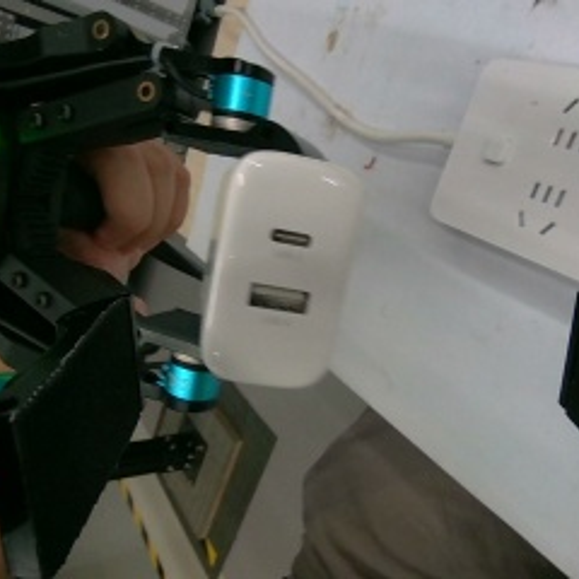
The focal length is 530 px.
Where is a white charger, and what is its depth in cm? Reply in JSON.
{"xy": [290, 199], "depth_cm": 10.2}
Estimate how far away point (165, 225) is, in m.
0.221
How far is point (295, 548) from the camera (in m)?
1.383
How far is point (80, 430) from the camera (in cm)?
7.7
